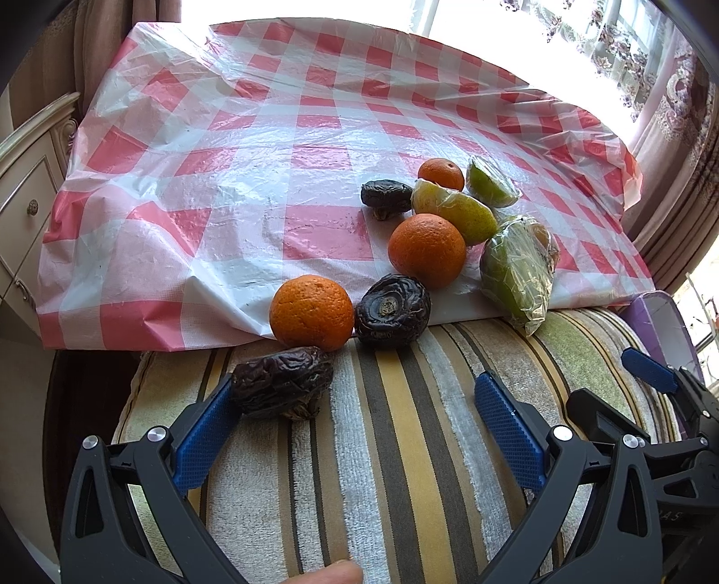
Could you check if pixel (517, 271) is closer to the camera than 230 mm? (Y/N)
Y

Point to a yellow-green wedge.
(454, 211)

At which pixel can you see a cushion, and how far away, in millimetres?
(352, 457), 86 mm

